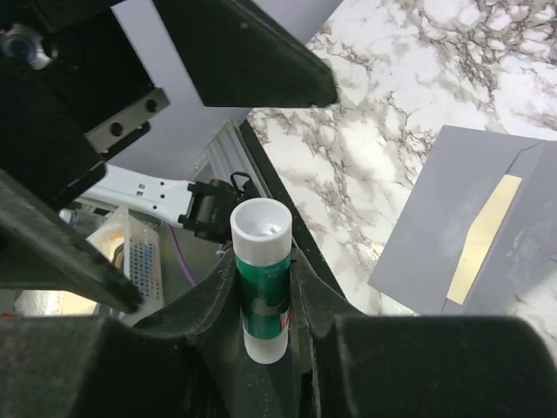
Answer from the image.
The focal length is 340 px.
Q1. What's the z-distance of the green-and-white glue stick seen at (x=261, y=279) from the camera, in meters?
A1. about 0.116m

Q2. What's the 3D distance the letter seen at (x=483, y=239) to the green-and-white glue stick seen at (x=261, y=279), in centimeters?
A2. about 32.6cm

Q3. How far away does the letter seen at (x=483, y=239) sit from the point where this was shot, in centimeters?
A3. about 35.7cm

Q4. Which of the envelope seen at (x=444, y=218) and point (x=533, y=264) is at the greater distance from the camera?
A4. the envelope seen at (x=444, y=218)

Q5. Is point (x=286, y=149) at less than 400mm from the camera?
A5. no

